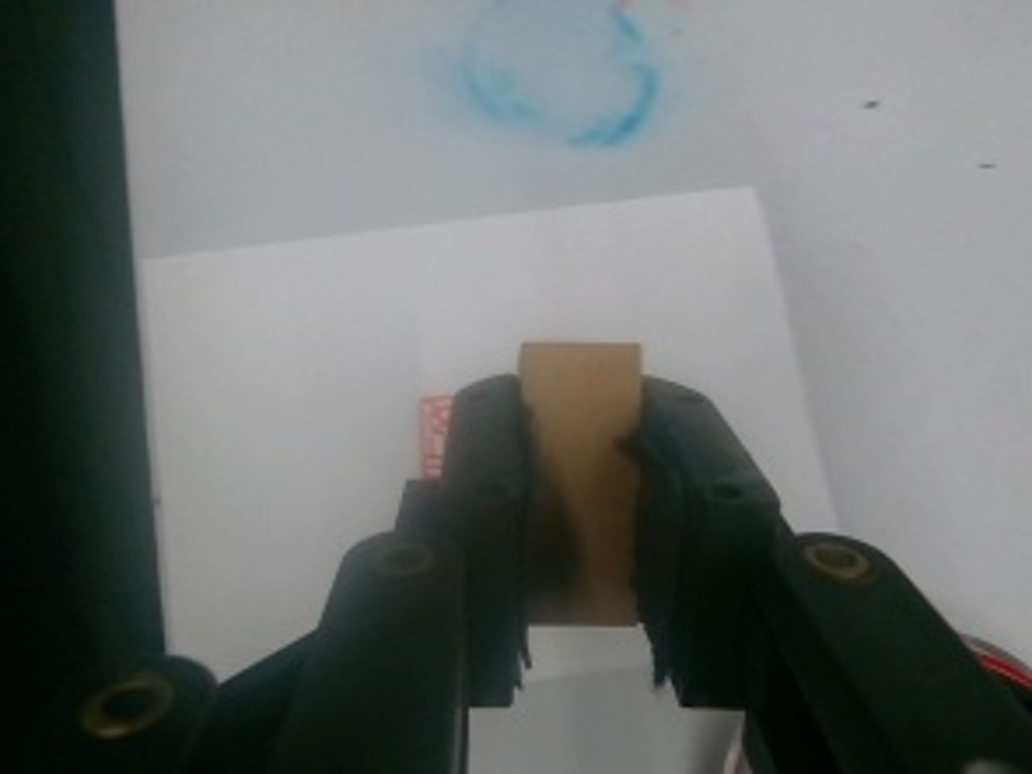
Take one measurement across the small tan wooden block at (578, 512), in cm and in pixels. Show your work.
True span ≈ 3.7 cm
Edges: (578, 344), (578, 621)
Span in pixels = 621 − 344 = 277 px
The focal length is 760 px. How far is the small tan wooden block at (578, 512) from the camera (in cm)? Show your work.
Depth = focal length × true span ÷ span in pixels = 760 × 3.7 ÷ 277 = 10.2 cm
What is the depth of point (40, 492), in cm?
16.0
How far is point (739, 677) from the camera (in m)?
0.08
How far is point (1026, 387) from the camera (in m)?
0.18
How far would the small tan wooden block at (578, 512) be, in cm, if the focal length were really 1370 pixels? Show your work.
Depth = focal length × true span ÷ span in pixels = 1370 × 3.7 ÷ 277 = 18.3 cm
